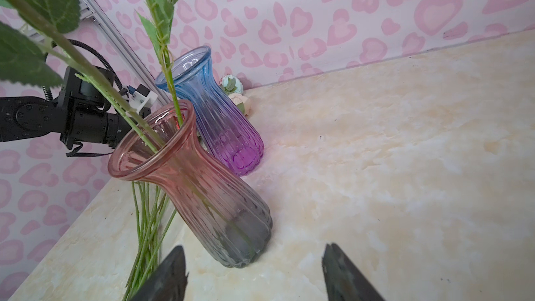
In order to align with the vase @ x=232, y=139, should the arm translate left or right? -> left
Report the distance the vase @ x=232, y=139 lies ahead of the fingertips along the gripper's heading. Measure in centimetres. No need to be exact. Just the number. -> 29
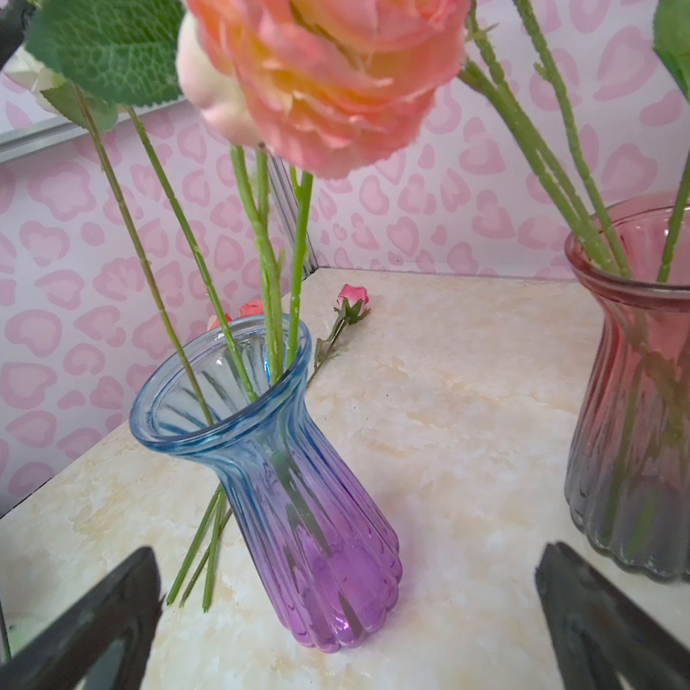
In order to align with the vase @ x=314, y=528, should the arm translate left or right? -> left
Report the distance the vase @ x=314, y=528 lies ahead of the fingertips along the gripper's heading. Measure in centimetres. No need to be exact. Just the number. -> 10
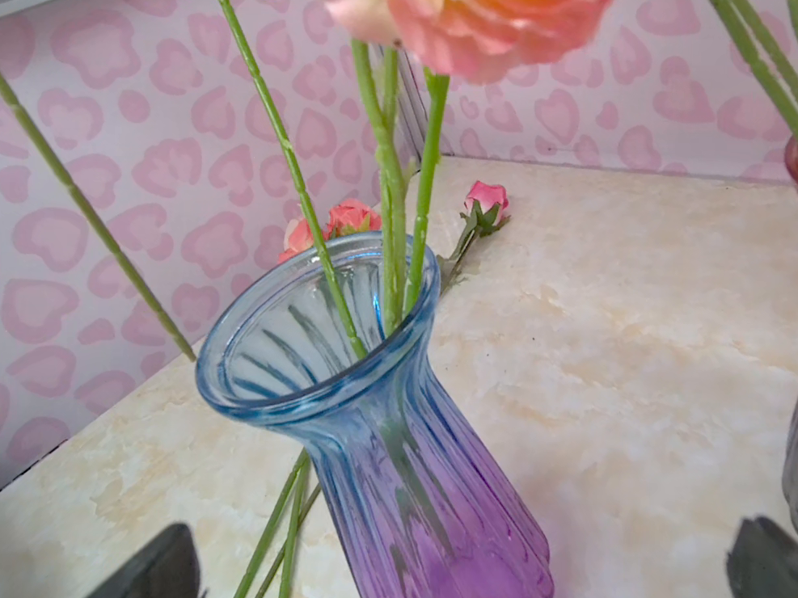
Report the distance the vase @ x=444, y=545 lies ahead of the fingertips along the gripper's heading. Measure in centimetres. No need to be exact. Just the number. -> 10
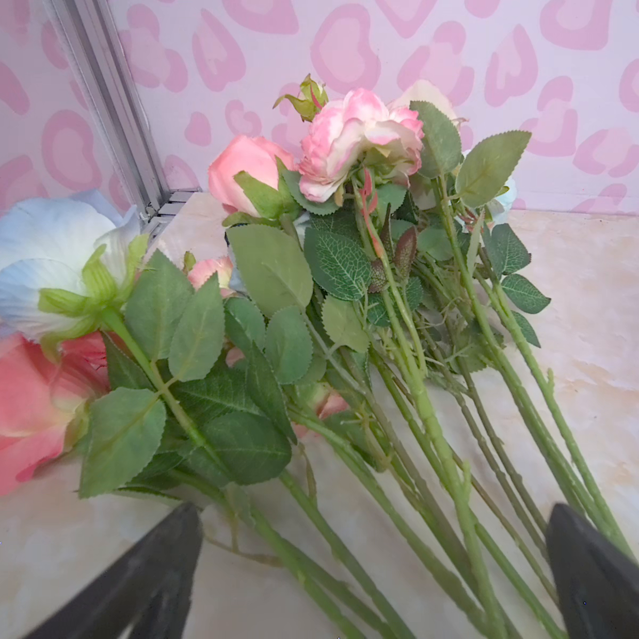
Report the distance the stem @ x=338, y=549 lies ahead of the fingertips along the gripper's heading. Measure in centimetres. No need to be exact. Just the number. -> 4
